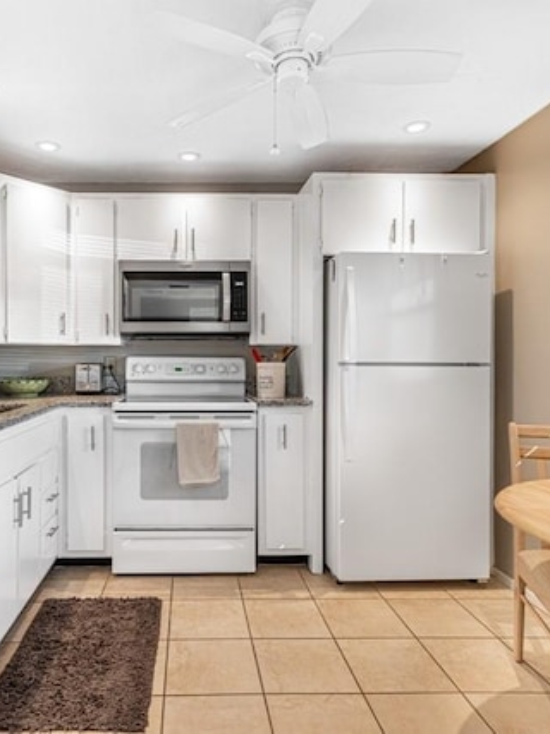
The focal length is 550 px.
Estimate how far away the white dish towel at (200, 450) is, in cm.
297.9
